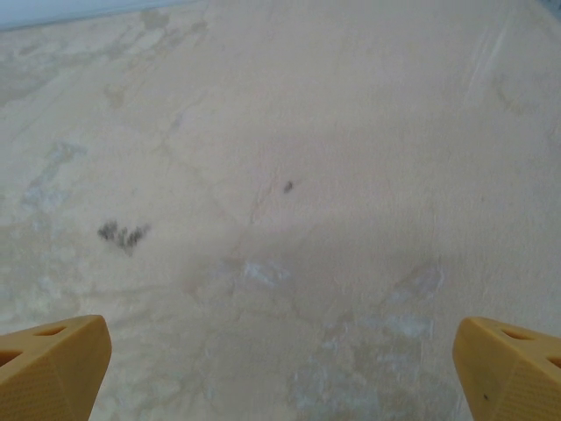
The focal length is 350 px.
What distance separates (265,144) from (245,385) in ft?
0.46

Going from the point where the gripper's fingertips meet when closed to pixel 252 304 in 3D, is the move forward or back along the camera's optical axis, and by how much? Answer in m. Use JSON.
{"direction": "forward", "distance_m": 0.074}

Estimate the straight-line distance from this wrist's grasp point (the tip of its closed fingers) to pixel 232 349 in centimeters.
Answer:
7.3

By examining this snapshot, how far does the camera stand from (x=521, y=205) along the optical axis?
0.18m

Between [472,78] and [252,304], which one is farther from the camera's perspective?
[472,78]

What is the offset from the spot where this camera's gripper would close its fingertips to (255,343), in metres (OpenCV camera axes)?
(-0.011, 0.028, 0.064)

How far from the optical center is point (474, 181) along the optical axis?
0.627 ft

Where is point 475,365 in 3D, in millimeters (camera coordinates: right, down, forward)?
(49, 39, 84)

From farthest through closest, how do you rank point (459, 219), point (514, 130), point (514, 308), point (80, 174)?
point (80, 174), point (514, 130), point (459, 219), point (514, 308)

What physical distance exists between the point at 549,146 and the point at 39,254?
302 mm

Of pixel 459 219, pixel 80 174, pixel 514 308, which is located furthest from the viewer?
pixel 80 174

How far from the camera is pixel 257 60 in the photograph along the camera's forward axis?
276 mm

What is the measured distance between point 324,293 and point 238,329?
4.4cm

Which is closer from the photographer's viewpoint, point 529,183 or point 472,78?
point 529,183

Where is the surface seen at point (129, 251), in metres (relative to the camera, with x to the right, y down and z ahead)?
(-0.083, 0.024, 0.192)

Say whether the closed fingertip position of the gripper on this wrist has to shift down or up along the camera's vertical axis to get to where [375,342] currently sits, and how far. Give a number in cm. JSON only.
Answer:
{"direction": "down", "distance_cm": 2.5}

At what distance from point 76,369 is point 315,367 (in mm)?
98

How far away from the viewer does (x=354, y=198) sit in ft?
0.64

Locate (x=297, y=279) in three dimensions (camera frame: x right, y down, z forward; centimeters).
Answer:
(1.0, 3.5, 17.2)

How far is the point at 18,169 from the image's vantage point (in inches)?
9.42

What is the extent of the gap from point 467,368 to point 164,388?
0.12 m

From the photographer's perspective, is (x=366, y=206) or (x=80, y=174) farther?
(x=80, y=174)

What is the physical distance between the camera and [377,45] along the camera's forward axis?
0.27m

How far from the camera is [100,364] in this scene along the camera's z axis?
0.09 metres

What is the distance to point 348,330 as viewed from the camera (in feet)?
0.51

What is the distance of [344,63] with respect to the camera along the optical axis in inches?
10.22

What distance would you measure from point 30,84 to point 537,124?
386mm
